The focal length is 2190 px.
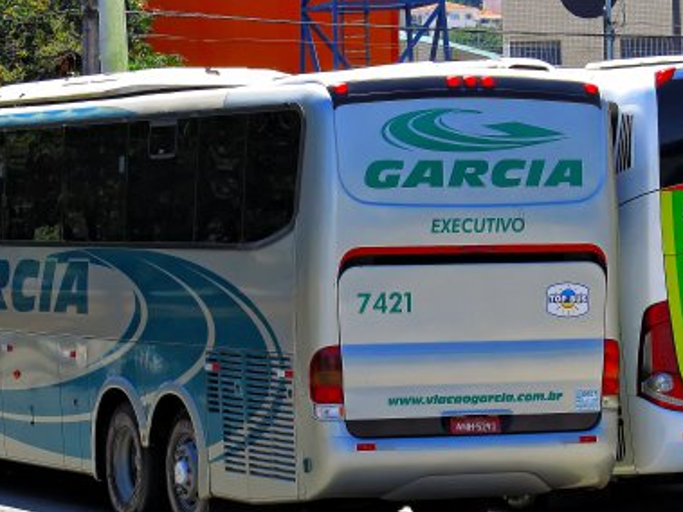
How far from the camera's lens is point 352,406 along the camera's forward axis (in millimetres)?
13758

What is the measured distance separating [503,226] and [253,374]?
75.7 inches

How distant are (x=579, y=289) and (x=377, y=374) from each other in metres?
1.53

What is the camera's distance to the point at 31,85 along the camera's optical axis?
19350 millimetres

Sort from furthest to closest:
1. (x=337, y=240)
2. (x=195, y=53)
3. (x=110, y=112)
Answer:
(x=195, y=53) > (x=110, y=112) > (x=337, y=240)

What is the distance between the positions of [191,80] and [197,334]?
2.46m

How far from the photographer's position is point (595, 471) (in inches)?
569

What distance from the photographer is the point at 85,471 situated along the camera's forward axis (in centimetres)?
1701

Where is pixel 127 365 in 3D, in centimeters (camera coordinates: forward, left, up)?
(1629, 159, -81)

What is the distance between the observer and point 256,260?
14463 mm

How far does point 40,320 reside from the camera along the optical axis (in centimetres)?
1777

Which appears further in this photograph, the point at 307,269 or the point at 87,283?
the point at 87,283

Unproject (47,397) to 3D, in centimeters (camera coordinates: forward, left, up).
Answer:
(1770, 237, -114)

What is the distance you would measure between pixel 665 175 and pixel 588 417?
183 cm

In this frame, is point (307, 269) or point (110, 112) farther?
point (110, 112)

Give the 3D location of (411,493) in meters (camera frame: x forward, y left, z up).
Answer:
(14.00, -0.45, -1.51)

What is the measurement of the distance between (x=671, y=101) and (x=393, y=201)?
2393mm

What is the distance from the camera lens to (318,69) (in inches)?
2041

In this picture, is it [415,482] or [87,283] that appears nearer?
[415,482]

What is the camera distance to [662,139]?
49.3ft

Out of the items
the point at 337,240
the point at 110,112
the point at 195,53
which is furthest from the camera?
the point at 195,53

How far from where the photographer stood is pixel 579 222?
14.4 m

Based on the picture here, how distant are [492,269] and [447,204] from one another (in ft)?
1.70
